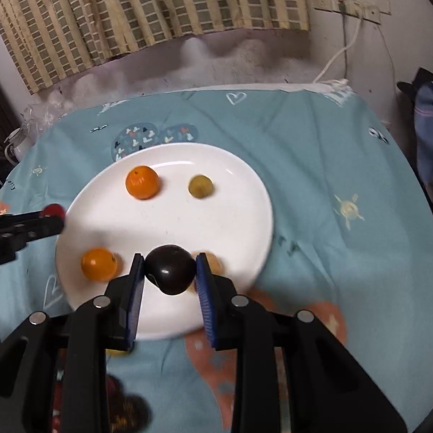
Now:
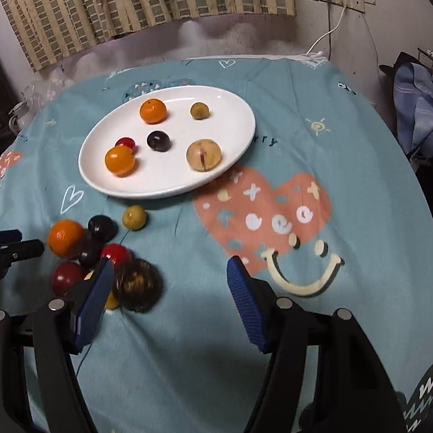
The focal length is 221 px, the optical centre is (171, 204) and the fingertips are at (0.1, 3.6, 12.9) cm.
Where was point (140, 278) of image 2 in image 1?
[123, 421]
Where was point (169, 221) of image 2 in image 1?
[156, 354]
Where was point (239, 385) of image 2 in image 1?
out of view
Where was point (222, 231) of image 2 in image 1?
[214, 376]
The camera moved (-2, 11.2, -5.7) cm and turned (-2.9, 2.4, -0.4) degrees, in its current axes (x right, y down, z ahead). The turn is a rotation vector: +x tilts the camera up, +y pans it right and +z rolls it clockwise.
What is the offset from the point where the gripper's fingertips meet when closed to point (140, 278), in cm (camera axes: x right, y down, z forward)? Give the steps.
Same point in image 1: (123, 421)
Lens distortion: too large to triangulate
Depth ~ 17.7 cm
Right of the camera ~ -2.6 cm
Down from the camera ~ 6.2 cm
From the fingertips = (right, down, depth) - fingertips = (-2.6, 6.2, 17.7) - (0.1, 3.6, 12.9) = (-2.7, 2.6, 4.8) cm
Between the fingers? no
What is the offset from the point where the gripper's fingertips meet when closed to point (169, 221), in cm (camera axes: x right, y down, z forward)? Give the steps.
Same point in image 1: (156, 354)
Lens distortion: too large to triangulate
Depth ~ 23.3 cm
Right of the camera = (x - centre x) * depth / focal length = (169 - 171) * 23.3 / 221 = -0.2 cm
Down from the camera = (y - centre y) * depth / focal length = (221 - 204) * 23.3 / 221 = 1.8 cm
From the fingertips = (right, down, depth) - fingertips = (-0.2, 1.8, 23.3) - (0.1, 3.6, 12.9) = (-0.3, -1.8, 10.4) cm
Between the fingers? no
